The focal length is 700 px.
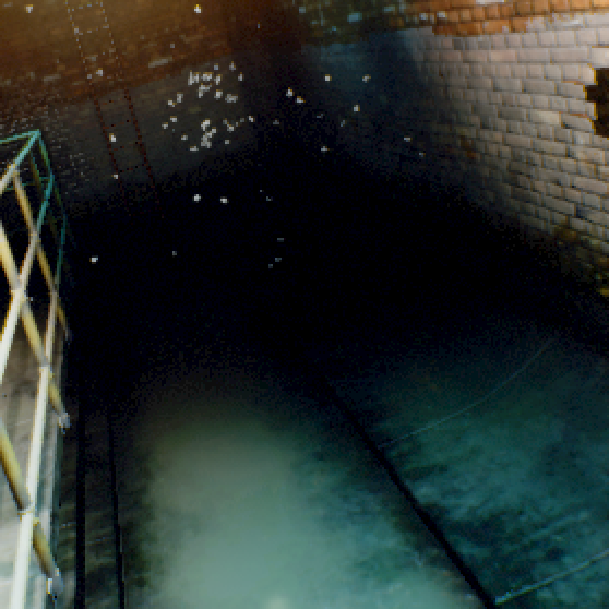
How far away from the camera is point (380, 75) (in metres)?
6.21

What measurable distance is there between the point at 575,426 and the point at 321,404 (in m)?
1.76

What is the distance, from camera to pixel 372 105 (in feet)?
21.8

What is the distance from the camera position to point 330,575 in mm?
3872

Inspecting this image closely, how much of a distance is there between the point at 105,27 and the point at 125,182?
213cm

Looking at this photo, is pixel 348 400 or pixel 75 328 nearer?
pixel 348 400

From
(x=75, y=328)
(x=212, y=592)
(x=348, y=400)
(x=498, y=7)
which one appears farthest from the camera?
(x=75, y=328)

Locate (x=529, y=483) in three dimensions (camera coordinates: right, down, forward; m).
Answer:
(1.09, 0.87, 3.98)

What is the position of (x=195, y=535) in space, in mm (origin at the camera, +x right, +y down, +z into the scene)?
(-681, 1329, 4290)

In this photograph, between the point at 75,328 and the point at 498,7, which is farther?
the point at 75,328

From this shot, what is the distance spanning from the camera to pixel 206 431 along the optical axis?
17.3 ft

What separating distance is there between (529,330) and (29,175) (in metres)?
6.83

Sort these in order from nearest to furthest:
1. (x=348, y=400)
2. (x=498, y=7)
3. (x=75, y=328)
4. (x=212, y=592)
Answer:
(x=212, y=592)
(x=498, y=7)
(x=348, y=400)
(x=75, y=328)

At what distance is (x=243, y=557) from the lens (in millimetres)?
4074

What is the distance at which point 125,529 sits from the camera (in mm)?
4444

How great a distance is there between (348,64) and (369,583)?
4.84 metres

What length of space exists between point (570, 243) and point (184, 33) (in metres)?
6.32

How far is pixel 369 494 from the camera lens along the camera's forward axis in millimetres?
4372

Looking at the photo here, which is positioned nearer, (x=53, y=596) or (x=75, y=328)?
(x=53, y=596)

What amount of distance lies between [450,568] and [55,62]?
7615 mm

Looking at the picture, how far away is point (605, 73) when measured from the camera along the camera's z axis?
3.58 meters

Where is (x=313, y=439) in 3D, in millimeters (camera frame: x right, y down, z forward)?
(11, 872, 4950)

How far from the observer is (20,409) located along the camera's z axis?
3.95 meters
